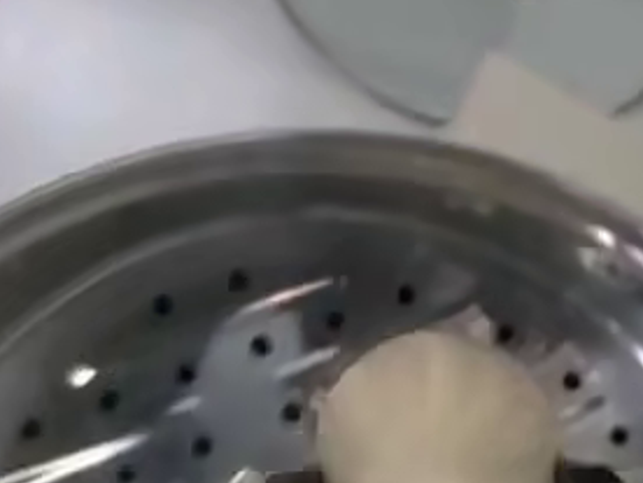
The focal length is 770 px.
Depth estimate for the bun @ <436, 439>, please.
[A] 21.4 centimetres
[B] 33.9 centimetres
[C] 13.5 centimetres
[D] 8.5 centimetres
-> A
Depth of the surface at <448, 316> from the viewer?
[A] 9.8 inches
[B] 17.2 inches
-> A
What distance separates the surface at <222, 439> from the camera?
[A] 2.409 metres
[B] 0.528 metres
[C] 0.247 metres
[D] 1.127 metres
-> C
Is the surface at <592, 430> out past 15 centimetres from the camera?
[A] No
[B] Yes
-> B
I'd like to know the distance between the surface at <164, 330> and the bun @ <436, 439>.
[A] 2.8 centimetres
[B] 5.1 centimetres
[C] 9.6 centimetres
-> C
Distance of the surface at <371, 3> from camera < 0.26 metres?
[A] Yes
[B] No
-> B
